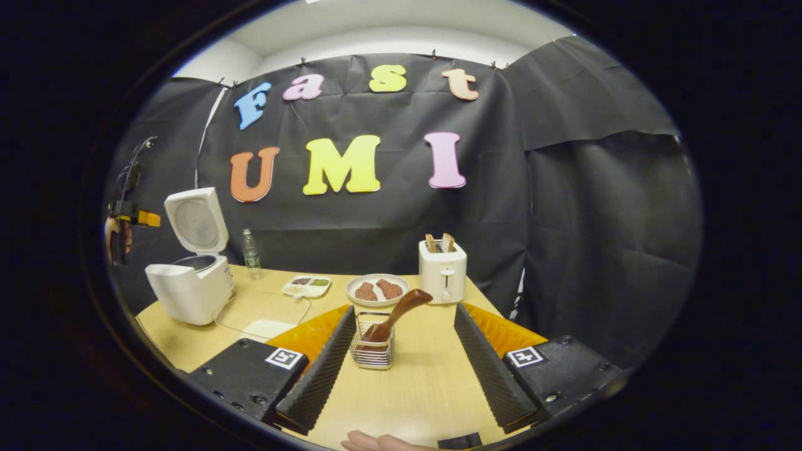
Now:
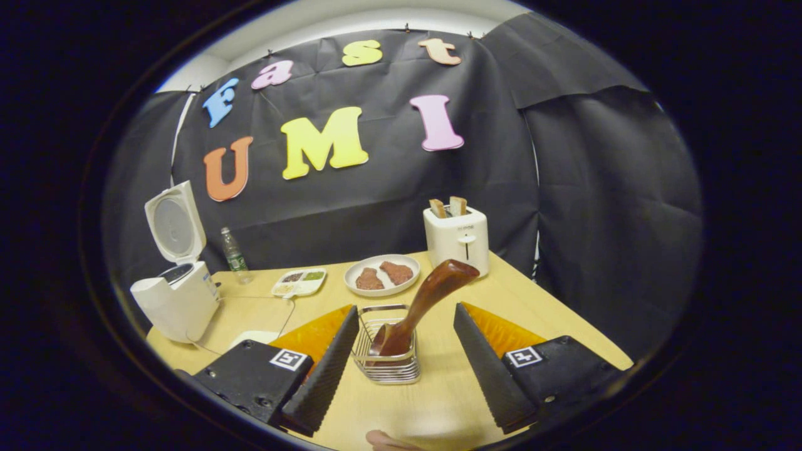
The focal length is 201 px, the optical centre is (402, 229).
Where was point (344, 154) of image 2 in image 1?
[360, 180]
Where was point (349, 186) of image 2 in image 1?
[360, 210]
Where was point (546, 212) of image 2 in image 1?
[532, 252]
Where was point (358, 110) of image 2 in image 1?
[377, 139]
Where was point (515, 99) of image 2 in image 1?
[524, 140]
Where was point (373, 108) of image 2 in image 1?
[391, 139]
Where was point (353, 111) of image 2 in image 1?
[372, 140]
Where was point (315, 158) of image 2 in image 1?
[333, 180]
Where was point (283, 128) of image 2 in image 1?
[308, 145]
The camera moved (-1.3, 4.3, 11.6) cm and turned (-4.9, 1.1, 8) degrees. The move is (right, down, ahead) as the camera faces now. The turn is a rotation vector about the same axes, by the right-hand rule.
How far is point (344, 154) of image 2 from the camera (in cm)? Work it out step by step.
Same point in image 1: (360, 180)
Lens distortion: too large to triangulate
Estimated depth ≈ 69.9 cm
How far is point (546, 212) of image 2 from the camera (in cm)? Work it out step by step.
Same point in image 1: (532, 252)
Lens distortion: too large to triangulate
Estimated depth ≈ 72.8 cm
